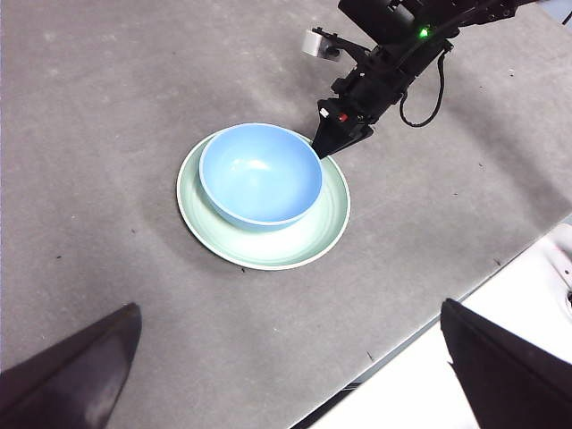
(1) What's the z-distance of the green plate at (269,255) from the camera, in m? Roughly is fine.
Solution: Approximately 0.44 m.
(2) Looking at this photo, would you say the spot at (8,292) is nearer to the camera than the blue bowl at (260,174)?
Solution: Yes.
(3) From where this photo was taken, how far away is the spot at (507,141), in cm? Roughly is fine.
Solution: Approximately 64 cm.
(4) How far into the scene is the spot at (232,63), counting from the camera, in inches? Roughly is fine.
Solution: Approximately 24 in.
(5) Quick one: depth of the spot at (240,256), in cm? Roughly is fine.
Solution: Approximately 43 cm.
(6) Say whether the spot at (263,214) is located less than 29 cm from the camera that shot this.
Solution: No.
